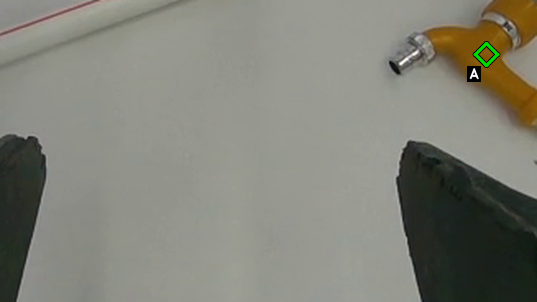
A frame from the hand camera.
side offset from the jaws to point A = Right: 17.4 cm.
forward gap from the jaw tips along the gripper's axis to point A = 20.2 cm.
